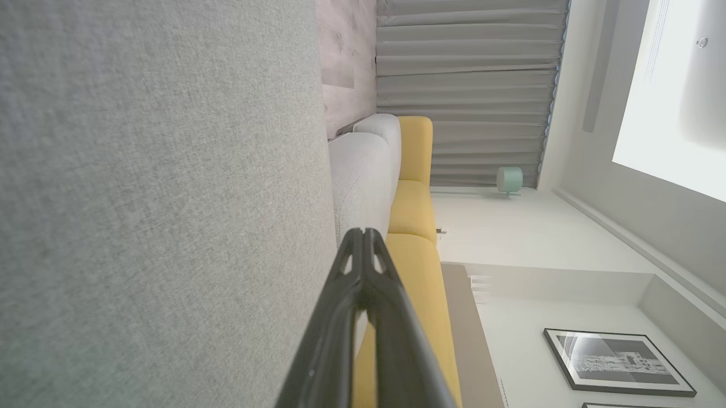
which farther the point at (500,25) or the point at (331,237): The point at (500,25).
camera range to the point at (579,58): 10 feet.
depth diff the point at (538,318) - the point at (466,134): -5 feet.
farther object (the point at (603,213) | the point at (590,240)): The point at (603,213).
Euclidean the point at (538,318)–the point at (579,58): 9 feet.
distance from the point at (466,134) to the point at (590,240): 6 feet.
